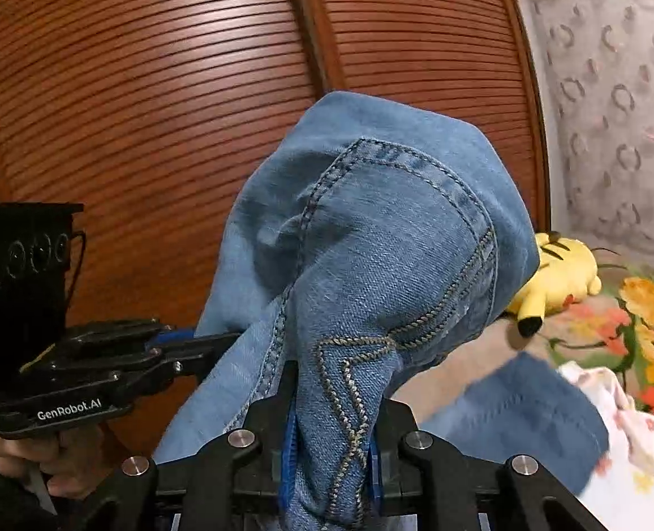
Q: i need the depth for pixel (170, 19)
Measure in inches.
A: 15.7
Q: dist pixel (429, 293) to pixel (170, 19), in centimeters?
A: 56.1
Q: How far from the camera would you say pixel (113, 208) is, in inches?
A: 17.3
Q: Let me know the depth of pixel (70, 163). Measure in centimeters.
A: 39.4
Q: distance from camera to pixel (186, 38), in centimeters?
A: 41.8
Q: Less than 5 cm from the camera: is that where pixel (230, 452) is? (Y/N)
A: N.
